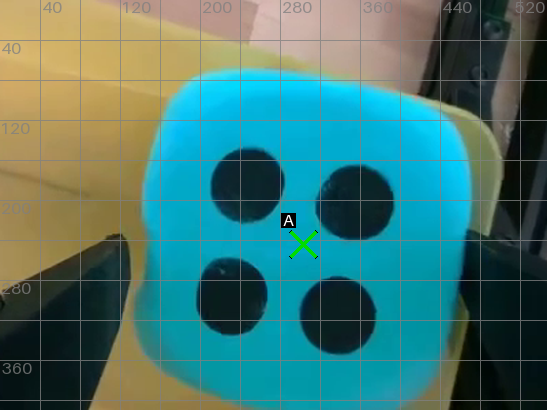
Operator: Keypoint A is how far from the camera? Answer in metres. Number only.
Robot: 0.107
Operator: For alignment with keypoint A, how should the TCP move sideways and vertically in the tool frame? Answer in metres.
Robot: left: 0.001, up: 0.005
